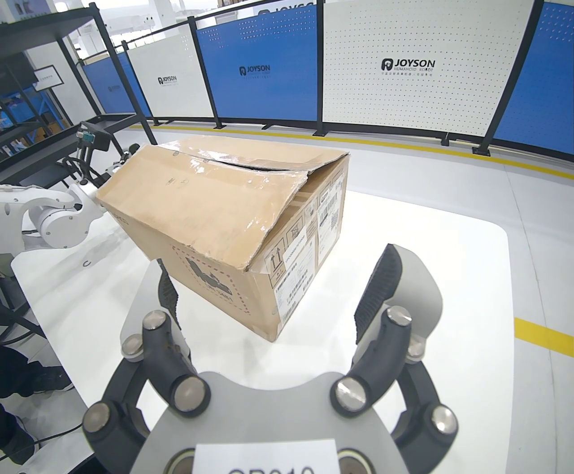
What's the range from the camera to the box at (232, 211)?
21.9 centimetres
What's the length of the vector from the spot at (344, 240) to the box at (232, 211)?
25.8 centimetres
Compute the norm of the vector from the spot at (402, 25) to the spot at (84, 182).
232.3 centimetres
In this picture, how far from the camera is the spot at (404, 69)?
168.9 centimetres
Between the spot at (506, 265) and the spot at (440, 335), what's the distance?
19.0 centimetres
Judging by depth only, is the spot at (84, 182) nearer to the viewer than the spot at (506, 265)?
no
Of the spot at (344, 240) and the spot at (402, 25), which lies nearer to the camera?
the spot at (344, 240)
